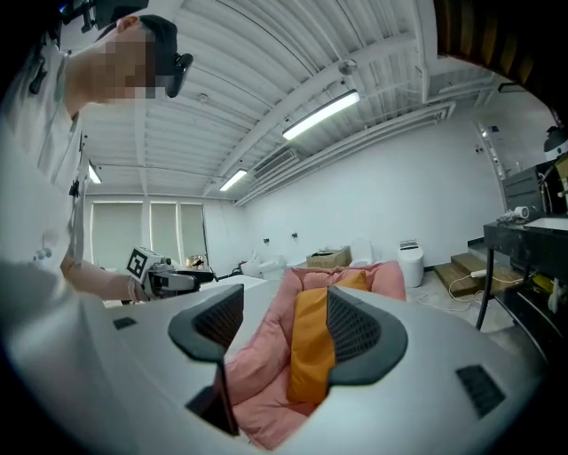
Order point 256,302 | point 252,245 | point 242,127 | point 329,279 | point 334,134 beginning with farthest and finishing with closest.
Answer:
point 252,245
point 334,134
point 242,127
point 256,302
point 329,279

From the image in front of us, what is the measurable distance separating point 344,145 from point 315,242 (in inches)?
85.24

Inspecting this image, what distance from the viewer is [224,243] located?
445.5 cm

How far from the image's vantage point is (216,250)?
4.233 meters

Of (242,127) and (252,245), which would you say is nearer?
(242,127)

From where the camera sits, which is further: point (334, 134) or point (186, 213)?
point (186, 213)

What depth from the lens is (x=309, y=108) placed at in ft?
5.464

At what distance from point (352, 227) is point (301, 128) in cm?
203.8

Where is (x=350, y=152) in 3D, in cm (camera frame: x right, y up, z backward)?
(135.7, 149.0, -232.6)

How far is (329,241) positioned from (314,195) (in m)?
1.134

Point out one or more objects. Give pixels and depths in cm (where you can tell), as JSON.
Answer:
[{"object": "seat", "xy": [258, 355]}, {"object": "pillow", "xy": [311, 347], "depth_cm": 41.7}]

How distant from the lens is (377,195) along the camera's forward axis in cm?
217.2

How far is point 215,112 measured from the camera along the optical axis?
146.1cm

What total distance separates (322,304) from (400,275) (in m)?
0.357

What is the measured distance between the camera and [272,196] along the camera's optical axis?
4087 millimetres

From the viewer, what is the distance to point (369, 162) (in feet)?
7.227

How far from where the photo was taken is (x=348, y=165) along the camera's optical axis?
2501 millimetres

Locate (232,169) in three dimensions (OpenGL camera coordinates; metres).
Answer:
(-1.246, 1.445, -3.118)
